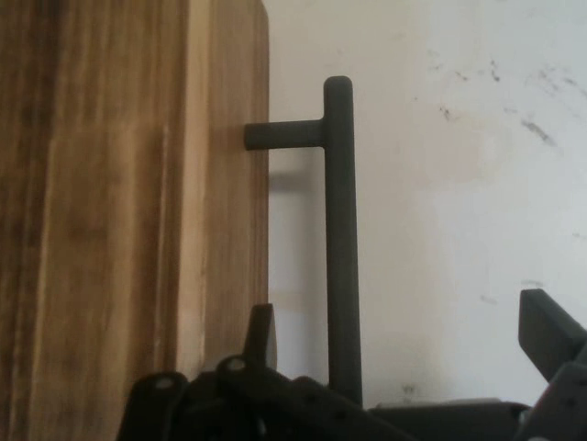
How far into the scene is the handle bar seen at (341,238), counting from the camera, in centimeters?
26.5 cm
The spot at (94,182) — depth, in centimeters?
21.6 cm
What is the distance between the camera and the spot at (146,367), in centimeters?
20.0 cm
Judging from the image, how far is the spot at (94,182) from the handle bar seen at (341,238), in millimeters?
114 mm
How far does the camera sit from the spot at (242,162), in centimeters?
28.1 cm
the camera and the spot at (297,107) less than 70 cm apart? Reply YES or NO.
YES
